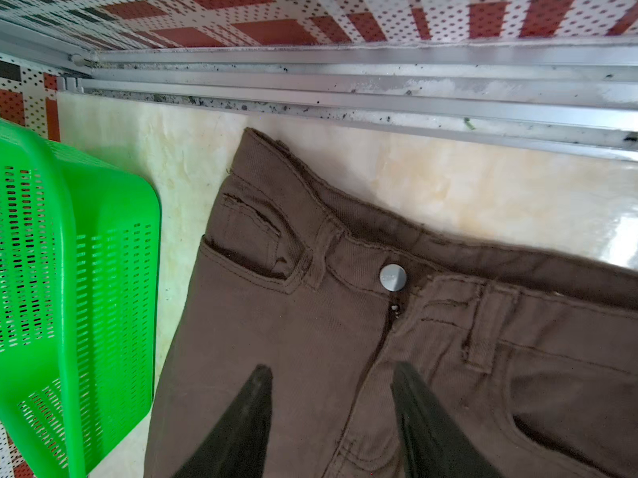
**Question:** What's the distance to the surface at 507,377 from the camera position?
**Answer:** 16 cm

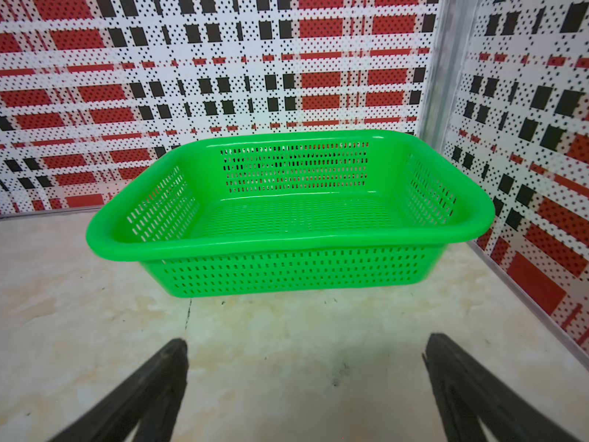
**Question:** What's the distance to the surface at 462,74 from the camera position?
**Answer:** 39 cm

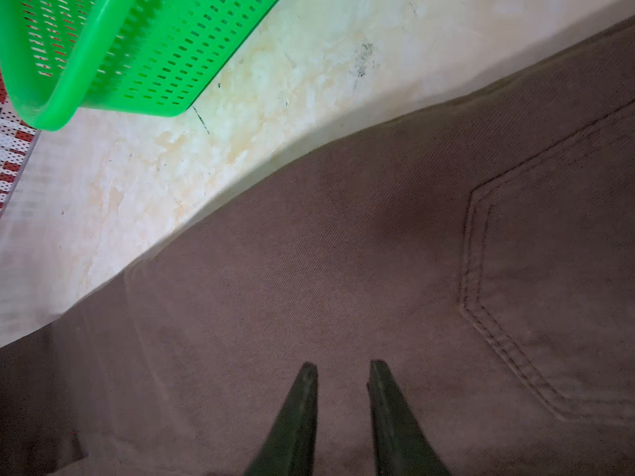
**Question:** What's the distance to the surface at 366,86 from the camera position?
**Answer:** 18 cm

